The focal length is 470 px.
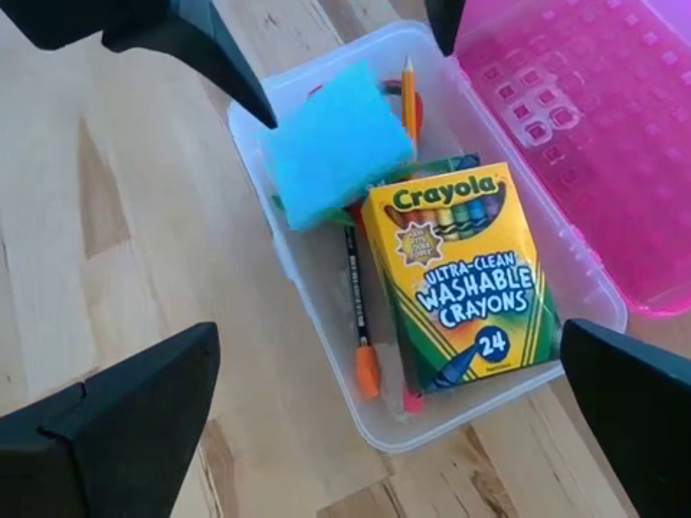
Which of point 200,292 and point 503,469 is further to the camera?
point 200,292

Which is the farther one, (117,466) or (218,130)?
(218,130)

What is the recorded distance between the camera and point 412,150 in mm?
249

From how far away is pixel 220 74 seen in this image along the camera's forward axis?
17.3 centimetres

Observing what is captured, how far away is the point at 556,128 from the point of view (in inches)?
10.85

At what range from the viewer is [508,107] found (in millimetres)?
286

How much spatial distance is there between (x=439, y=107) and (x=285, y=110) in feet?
0.31

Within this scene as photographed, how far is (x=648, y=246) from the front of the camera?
0.24m

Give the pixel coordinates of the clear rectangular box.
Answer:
(370, 415)

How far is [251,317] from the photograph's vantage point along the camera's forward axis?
26.8 cm

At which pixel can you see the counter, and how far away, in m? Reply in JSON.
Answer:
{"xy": [100, 216], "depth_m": 0.309}

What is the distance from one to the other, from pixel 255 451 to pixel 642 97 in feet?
0.98

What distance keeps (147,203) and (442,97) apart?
0.20 metres

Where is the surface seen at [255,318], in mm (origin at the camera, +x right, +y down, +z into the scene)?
(-51, 34, 267)

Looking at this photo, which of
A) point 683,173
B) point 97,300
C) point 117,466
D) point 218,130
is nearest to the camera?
point 117,466

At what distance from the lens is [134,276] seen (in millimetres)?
289

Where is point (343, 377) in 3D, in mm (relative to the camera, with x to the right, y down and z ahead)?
(-1, 63, 248)

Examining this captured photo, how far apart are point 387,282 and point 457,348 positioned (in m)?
0.04

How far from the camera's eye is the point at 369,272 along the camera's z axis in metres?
0.27
